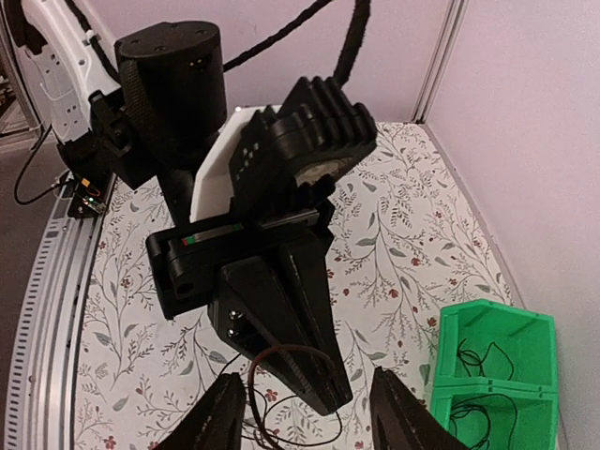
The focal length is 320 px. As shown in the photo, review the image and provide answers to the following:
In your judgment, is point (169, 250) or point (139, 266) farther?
point (139, 266)

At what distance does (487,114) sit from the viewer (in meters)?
0.551

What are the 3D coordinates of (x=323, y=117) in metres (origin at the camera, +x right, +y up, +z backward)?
(0.006, 0.028, -0.081)

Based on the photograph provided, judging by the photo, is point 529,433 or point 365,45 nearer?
point 529,433

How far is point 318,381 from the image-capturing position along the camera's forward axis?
4.94 inches

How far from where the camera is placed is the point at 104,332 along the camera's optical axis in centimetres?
38.2

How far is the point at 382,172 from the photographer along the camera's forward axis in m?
0.627

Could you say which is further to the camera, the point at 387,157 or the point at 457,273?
the point at 387,157

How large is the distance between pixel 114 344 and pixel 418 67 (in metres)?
0.846

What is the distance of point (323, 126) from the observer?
0.268ft

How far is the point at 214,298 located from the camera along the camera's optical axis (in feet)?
0.475

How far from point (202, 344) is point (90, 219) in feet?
1.045

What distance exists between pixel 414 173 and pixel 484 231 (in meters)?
0.189

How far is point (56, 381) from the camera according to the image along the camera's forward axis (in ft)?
1.057

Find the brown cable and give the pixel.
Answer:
[284,347]

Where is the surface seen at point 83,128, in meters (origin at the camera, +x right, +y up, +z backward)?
(-0.350, 0.151, -0.417)

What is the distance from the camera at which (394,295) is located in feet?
1.519

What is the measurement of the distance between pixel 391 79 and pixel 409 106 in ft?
0.348
